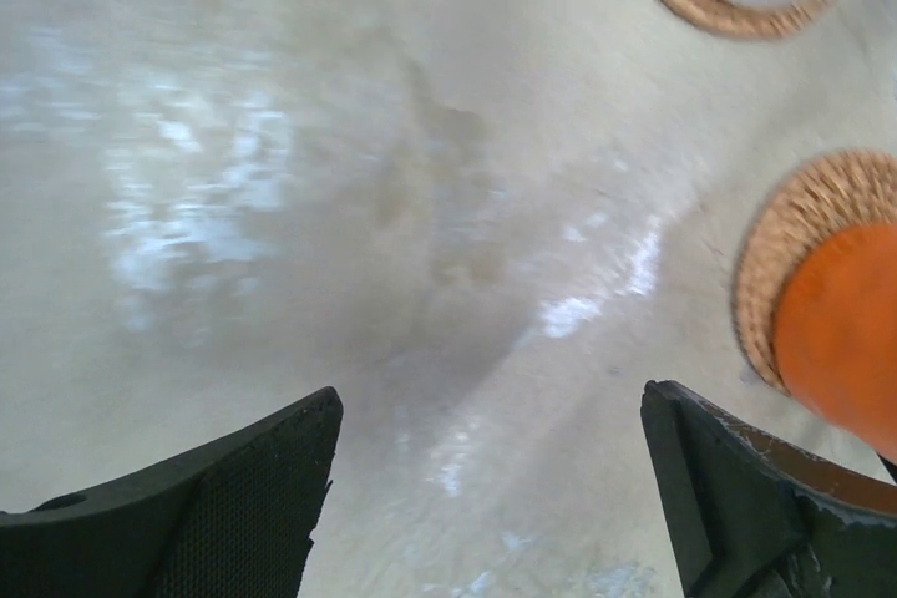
**Question:** What's the forward offset of the round brown coaster at (852, 187) from the fingertips along the tool axis? Tell me briefly.
**Answer:** The round brown coaster at (852, 187) is 99 mm ahead.

**Question:** Is the round brown coaster at (852, 187) sitting left or right of the fingertips? Tell me briefly.
**Answer:** Confirmed: right.

